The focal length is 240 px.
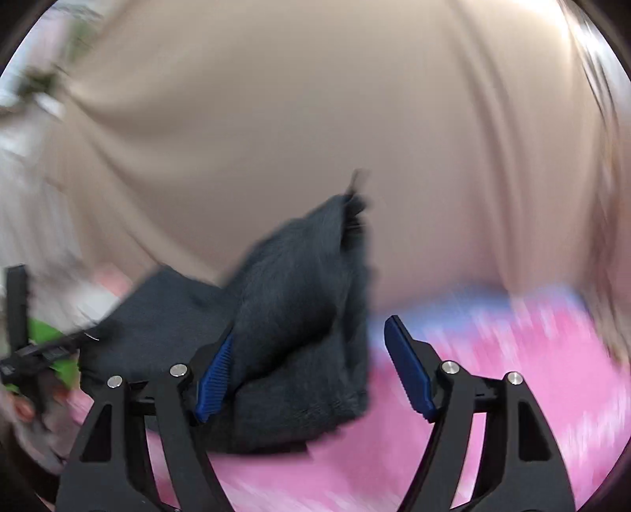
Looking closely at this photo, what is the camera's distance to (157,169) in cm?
37.1

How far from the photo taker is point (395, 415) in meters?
0.287

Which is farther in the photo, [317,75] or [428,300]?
[428,300]

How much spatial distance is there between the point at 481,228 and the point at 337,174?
0.272m

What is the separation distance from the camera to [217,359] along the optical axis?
8.6 cm

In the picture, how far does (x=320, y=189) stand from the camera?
35.9 centimetres

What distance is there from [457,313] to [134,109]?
2.496 ft

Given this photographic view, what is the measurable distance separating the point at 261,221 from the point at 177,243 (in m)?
0.229

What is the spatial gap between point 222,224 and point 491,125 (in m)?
0.494

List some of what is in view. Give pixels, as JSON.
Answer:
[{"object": "pink cover", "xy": [493, 374]}, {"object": "pants", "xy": [284, 315]}]

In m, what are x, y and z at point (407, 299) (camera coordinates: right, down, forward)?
(0.198, 0.094, 0.483)

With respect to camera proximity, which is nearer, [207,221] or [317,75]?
[317,75]

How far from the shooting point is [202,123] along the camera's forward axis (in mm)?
320

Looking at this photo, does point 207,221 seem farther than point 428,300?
No

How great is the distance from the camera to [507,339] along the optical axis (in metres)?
0.311

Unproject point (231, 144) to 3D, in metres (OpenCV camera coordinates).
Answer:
(-0.130, -0.174, 0.336)

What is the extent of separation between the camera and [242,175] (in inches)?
14.27

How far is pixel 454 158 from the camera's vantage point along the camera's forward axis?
309 millimetres
